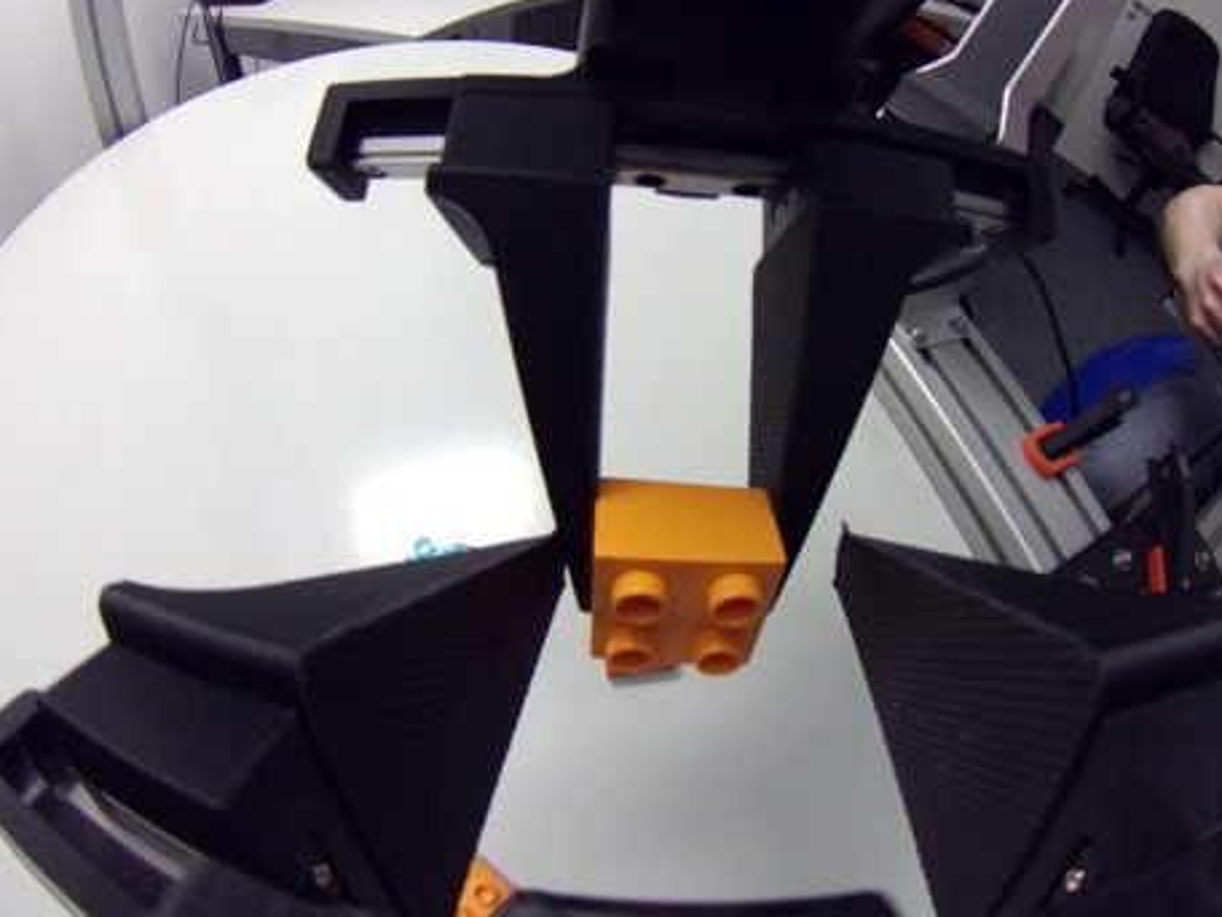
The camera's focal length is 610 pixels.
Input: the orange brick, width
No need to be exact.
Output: The breadth of the orange brick is about 3 cm.
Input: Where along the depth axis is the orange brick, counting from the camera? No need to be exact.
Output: The scene depth at the orange brick is 9 cm.
